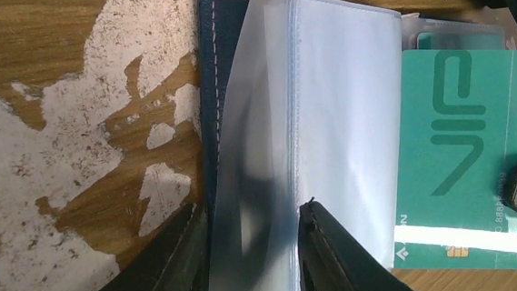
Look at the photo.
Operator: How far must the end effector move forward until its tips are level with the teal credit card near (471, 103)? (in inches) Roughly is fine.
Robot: 2 inches
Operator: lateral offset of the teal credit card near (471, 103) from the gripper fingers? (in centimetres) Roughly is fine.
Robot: 8 centimetres right
